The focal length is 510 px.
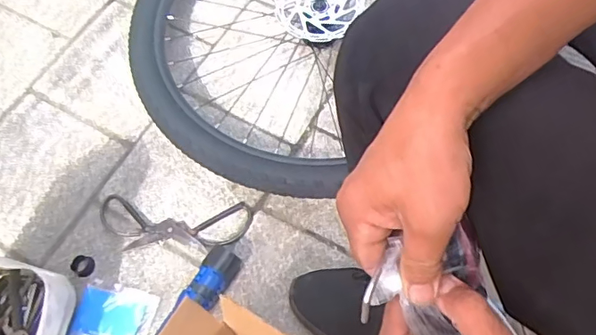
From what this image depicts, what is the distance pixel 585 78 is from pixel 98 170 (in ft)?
2.451

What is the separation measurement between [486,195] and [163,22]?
2.375 feet

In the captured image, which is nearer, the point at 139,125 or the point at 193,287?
the point at 193,287

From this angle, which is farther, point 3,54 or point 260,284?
point 3,54

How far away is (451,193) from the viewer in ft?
1.022

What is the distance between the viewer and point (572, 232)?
360mm

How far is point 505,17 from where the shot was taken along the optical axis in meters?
0.314

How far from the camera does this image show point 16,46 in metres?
0.956

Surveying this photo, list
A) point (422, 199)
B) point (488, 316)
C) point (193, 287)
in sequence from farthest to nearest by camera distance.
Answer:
1. point (193, 287)
2. point (488, 316)
3. point (422, 199)

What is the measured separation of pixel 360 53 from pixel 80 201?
0.611 metres

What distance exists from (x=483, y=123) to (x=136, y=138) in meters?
0.676

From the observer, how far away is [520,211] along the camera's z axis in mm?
368

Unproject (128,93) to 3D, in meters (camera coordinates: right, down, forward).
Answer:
(-0.305, -0.134, 0.929)

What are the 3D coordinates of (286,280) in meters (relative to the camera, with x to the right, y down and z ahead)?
(-0.017, 0.174, 0.792)

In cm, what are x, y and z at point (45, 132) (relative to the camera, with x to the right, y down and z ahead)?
(-44.4, -6.2, 90.3)

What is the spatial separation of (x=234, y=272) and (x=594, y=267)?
1.708ft

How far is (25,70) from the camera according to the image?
3.087ft

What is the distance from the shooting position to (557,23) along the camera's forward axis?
12.77 inches

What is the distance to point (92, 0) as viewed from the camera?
3.336 ft

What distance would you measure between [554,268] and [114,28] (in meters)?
0.875

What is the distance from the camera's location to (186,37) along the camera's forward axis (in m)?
0.951

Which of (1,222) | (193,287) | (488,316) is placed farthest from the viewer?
(1,222)

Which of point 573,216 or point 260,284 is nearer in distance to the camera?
point 573,216
